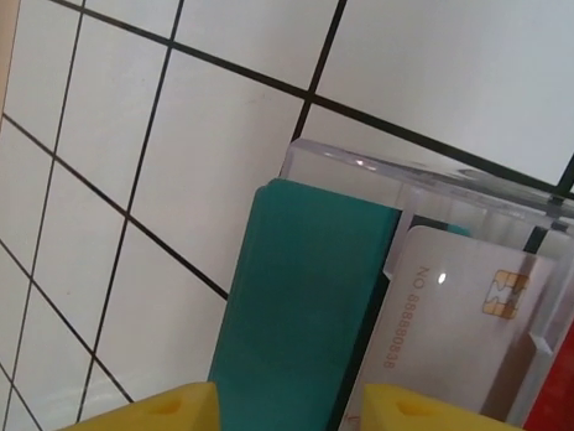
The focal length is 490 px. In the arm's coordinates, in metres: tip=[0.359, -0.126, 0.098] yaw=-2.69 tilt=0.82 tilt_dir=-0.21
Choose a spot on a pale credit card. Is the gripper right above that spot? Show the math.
Pale credit card: at (462, 296)
Spot straight below the gripper: (374, 370)
Offset right in the picture: about 0.018 m
Offset up in the picture: about 0.019 m
Picture right, in the arm's axes = (cos(yaw), sin(yaw)) = (cos(-2.69), sin(-2.69)) = (-0.900, -0.436)
Picture up, in the arm's axes = (-sin(yaw), cos(yaw)) = (0.436, -0.900)
Move = offset right * picture right + offset up * picture up = 0.018 * (-0.900, -0.436) + 0.019 * (0.436, -0.900) = (-0.008, -0.025) m
Target = tip + move = (0.359, -0.126) + (-0.008, -0.025) = (0.351, -0.151) m
Distance to move = sqrt((-0.008)^2 + (-0.025)^2) = 0.026 m
Lined up (within 0.02 m)? 0.026 >= 0.02, so no
